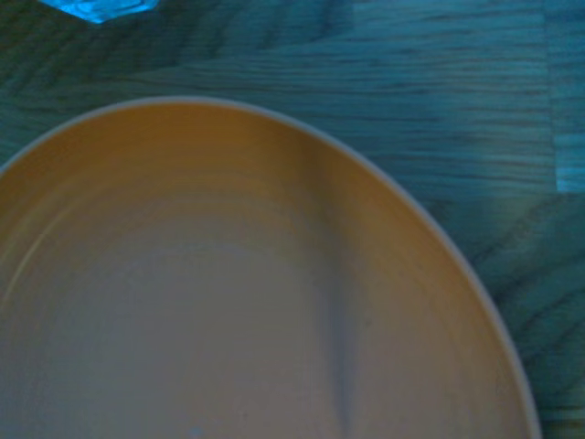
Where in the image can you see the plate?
(x=228, y=293)
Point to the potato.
I don't see a potato.
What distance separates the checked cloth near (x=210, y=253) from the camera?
I don't see the checked cloth anywhere in the frame.
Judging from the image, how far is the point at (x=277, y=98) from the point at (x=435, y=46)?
That's roughly 4.8 centimeters.
